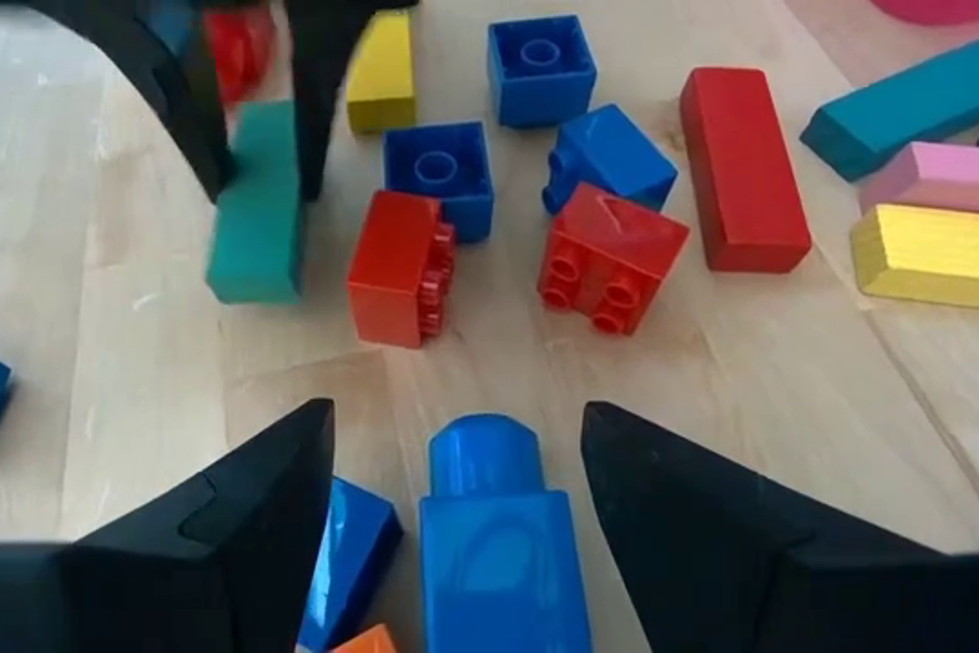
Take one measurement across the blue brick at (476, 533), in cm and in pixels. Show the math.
True size ~ 3.1 cm
Endpoints: (419, 533), (573, 533)
Size in pixels = 573 - 419 = 154 px
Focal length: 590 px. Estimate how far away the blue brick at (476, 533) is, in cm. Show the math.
Depth = focal length * true size / size in pixels = 590 * 3.1 / 154 = 11.9 cm
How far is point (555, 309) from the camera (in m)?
0.178
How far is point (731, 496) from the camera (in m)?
0.068
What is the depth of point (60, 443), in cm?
16.8
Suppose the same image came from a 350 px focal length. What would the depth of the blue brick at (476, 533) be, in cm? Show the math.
Depth = focal length * true size / size in pixels = 350 * 3.1 / 154 = 7.0 cm
